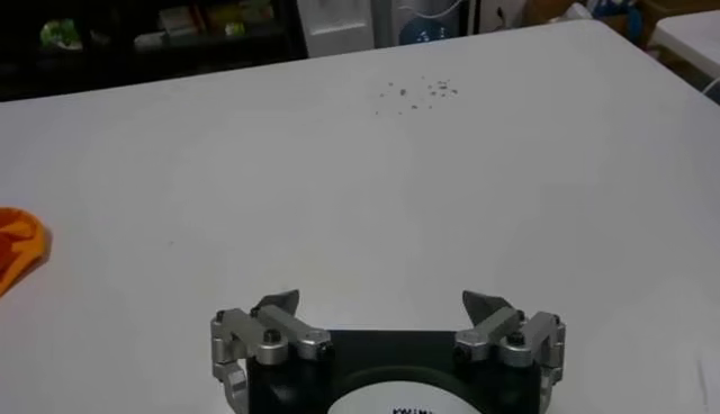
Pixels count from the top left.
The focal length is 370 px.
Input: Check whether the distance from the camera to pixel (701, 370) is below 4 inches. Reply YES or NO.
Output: NO
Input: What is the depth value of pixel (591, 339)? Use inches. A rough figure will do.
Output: Maybe 10 inches.
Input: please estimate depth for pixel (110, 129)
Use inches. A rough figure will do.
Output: Maybe 21 inches.
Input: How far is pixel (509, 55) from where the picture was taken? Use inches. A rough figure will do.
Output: Maybe 22 inches.
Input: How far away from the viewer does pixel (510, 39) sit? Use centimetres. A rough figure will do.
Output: Maybe 58 centimetres.
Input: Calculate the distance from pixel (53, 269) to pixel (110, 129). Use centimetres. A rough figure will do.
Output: My estimate is 25 centimetres.
